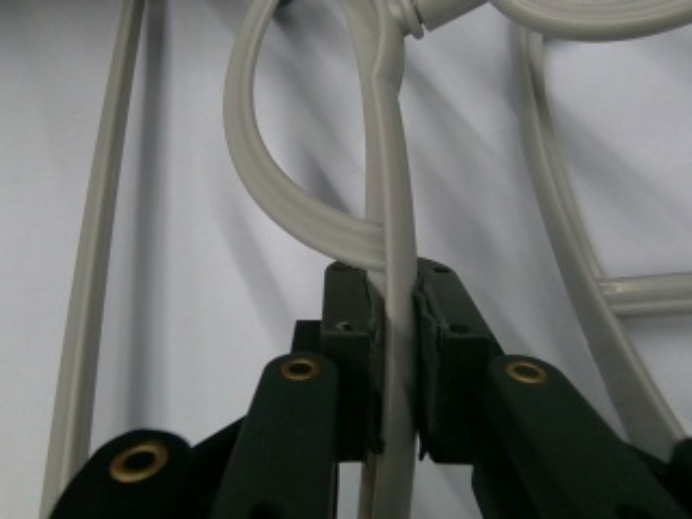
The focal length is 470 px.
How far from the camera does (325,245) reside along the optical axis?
0.10 metres

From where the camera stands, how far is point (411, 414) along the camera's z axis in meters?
0.08

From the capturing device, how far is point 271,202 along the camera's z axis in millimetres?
108

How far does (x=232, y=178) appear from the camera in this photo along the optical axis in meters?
0.16

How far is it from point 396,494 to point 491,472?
2.2cm

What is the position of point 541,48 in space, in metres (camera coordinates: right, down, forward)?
(0.065, -0.070, 0.157)

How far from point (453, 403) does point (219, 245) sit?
100 millimetres

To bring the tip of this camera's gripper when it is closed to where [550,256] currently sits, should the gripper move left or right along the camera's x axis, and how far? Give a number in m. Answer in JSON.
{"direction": "right", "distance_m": 0.049}

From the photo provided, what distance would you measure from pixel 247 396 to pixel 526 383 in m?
0.08

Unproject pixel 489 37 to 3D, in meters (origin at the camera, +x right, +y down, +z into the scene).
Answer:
(0.050, -0.078, 0.165)

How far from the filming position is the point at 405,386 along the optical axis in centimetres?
8.1

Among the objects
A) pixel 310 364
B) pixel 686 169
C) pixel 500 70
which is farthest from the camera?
pixel 500 70

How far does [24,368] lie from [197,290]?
59mm

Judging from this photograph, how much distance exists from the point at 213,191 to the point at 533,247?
102 mm

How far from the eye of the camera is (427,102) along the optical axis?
158 millimetres

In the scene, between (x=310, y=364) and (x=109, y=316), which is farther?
(x=109, y=316)

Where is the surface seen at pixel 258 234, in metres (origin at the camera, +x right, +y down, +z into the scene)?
(-0.028, -0.008, 0.148)

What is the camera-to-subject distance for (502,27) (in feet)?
0.55

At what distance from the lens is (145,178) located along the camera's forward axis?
0.17m

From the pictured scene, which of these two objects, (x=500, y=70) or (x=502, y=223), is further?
(x=500, y=70)

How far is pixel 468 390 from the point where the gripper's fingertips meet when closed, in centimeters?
4.5

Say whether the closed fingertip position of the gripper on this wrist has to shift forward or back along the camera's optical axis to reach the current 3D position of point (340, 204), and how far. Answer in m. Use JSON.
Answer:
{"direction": "forward", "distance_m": 0.035}

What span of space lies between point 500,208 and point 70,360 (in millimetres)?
132

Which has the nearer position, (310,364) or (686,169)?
(310,364)

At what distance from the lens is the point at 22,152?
0.595ft

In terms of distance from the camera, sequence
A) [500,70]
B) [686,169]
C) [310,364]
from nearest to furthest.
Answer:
[310,364] → [686,169] → [500,70]

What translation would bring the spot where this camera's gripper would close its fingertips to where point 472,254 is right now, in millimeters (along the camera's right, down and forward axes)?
(29, -10, 21)
